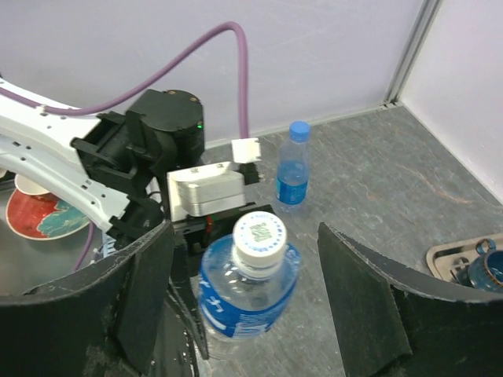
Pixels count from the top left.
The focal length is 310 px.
(1) How does the white cap at [259, 233] compare with the blue cap at [299, 129] in distance from the camera? Answer closer or farther.
Solution: Closer
(2) If the blue cap at [299, 129] is your reference, is the white cap at [259, 233] up or down in this image?
Solution: Down
(3) Is the blue cap at [299, 129] more than 4.7 centimetres wide from edge to edge? Return a boolean.
Solution: False
(4) Would getting the blue cap at [299, 129] to the bottle at [240, 302] involve moving it closer to the camera or farther from the camera?
Solution: Closer
(5) Judging by the image, which way, down or up, should the white cap at [259, 233] go to reach the bottle at [240, 302]?
Solution: Down
